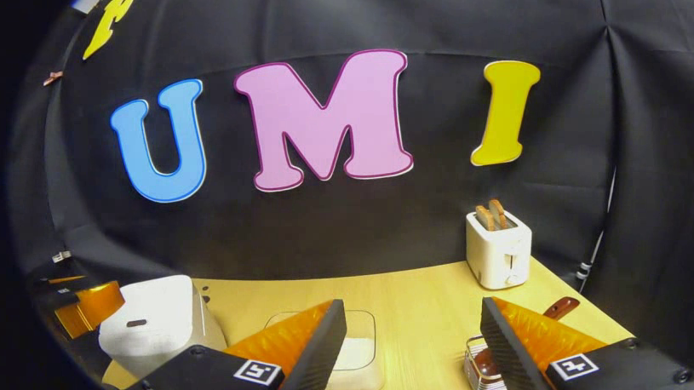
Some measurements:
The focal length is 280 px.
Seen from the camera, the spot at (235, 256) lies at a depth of 712 mm.
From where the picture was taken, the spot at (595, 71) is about 434 mm away.
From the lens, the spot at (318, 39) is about 462 mm away.
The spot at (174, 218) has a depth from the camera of 642 mm.
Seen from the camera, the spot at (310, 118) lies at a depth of 527 mm.
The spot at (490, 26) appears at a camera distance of 441 mm.
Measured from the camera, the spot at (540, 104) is 519 mm away.
